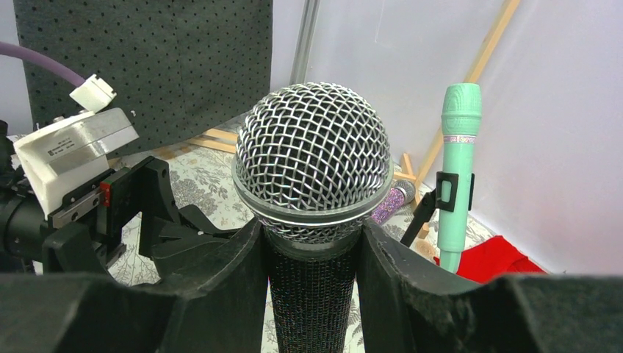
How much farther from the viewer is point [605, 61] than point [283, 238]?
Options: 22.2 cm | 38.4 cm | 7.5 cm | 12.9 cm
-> 38.4 cm
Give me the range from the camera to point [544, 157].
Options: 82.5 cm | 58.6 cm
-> 58.6 cm
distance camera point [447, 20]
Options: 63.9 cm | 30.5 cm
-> 63.9 cm
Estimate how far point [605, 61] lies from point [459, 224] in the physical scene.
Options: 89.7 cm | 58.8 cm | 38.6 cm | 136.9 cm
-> 38.6 cm
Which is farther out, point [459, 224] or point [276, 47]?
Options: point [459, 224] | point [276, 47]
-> point [276, 47]
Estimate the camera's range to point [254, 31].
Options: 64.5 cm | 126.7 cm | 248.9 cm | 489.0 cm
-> 64.5 cm
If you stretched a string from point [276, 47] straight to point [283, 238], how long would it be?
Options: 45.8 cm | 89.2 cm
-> 89.2 cm
